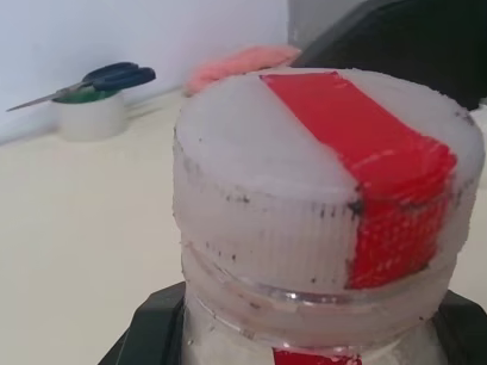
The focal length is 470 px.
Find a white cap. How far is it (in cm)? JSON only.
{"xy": [272, 203], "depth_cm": 5.3}
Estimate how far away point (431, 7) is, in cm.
8.5
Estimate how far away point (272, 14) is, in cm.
76.4
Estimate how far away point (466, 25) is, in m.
0.09
